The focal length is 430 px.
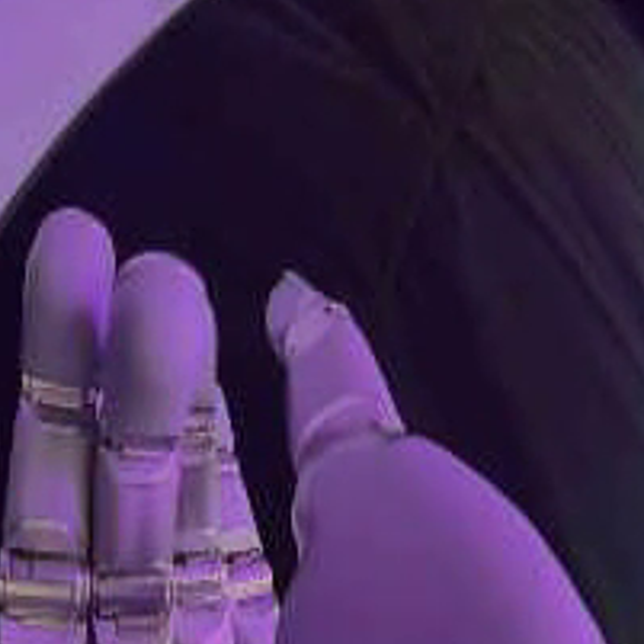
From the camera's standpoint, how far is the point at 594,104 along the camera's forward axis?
4.309 ft

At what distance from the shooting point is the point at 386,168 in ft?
2.577

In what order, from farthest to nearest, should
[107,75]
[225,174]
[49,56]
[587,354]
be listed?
[587,354], [225,174], [107,75], [49,56]

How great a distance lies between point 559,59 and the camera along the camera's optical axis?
1.297 metres

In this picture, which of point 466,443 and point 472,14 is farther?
point 472,14

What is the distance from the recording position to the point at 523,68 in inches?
45.25

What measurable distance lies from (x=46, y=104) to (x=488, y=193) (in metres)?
0.844

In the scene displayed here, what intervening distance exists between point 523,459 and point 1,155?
0.807m

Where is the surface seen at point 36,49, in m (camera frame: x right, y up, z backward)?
(-0.140, 0.122, -0.188)

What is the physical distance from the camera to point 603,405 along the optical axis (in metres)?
0.877

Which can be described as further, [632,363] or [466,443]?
[632,363]

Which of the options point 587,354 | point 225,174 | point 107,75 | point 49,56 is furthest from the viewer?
point 587,354

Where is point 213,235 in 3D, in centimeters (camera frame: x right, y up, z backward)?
(-15.2, 10.2, -61.3)

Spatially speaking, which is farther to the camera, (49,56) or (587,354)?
(587,354)

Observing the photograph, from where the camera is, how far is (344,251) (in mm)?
697

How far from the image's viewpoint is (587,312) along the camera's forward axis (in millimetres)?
936

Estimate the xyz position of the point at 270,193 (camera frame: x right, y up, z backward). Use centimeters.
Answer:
(-7.7, 16.0, -67.2)

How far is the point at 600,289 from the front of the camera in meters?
0.986

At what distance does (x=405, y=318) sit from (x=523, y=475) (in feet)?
1.054

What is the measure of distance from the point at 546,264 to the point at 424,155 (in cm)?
33.6

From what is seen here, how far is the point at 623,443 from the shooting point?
2.888 ft

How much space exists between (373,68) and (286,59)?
0.606 feet

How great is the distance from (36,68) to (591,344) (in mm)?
1055
